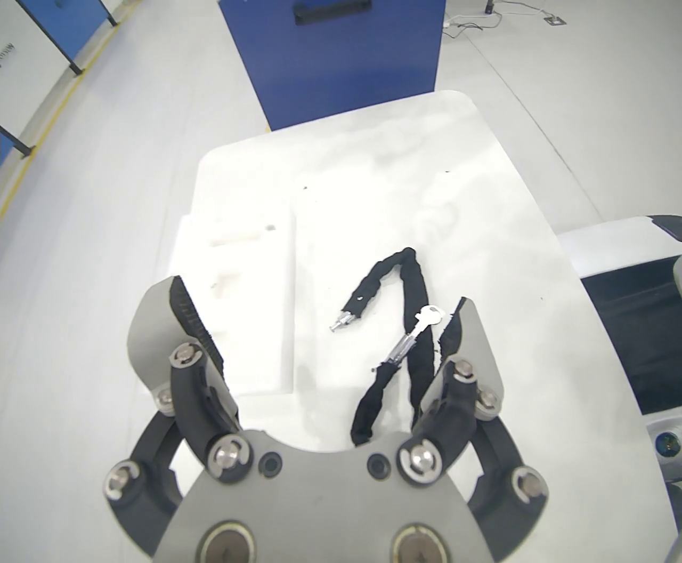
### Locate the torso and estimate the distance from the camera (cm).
I don't see the torso anywhere in the frame.

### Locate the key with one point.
(429, 316)

